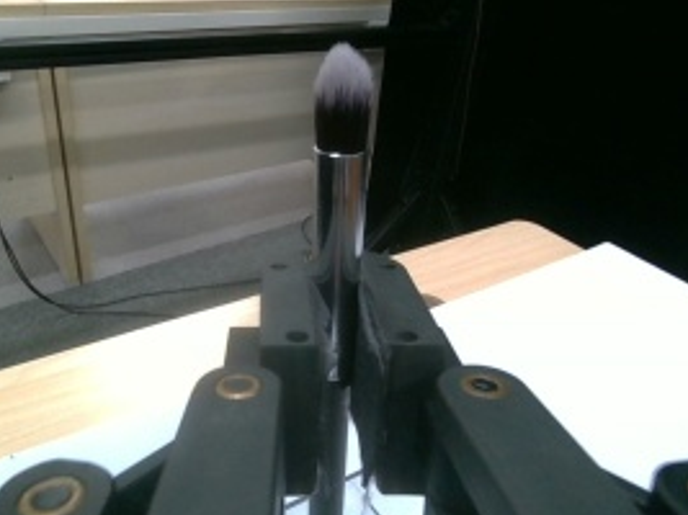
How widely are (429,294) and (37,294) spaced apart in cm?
126.3

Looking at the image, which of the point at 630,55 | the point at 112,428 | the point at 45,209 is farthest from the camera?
the point at 45,209

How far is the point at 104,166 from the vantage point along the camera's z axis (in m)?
1.37

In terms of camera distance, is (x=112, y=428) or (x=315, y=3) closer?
(x=112, y=428)

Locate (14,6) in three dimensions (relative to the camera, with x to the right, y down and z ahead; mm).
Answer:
(-646, -495, 1020)

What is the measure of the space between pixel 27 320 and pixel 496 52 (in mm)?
1349

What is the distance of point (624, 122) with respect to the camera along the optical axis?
3.793 ft

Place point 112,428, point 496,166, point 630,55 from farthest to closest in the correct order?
1. point 496,166
2. point 630,55
3. point 112,428

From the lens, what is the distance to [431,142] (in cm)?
151.6

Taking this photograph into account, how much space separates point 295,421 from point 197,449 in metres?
0.02

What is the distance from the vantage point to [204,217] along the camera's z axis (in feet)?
5.73

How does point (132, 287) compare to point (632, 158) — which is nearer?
point (632, 158)

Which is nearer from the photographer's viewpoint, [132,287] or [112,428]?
[112,428]

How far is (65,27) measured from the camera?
3.605 feet

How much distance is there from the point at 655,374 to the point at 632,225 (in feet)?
2.69

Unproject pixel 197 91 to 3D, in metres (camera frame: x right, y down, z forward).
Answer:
(-0.389, -0.439, 1.440)

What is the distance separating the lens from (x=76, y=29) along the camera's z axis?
111.2 cm

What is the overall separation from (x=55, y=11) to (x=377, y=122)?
29.71 inches

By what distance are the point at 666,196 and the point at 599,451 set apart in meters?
0.89

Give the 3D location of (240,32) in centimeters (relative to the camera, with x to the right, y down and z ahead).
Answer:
(-19.6, -42.5, 103.5)

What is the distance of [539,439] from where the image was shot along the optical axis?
65mm

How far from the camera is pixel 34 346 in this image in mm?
1295

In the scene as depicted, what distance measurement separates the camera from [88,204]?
147.4 centimetres
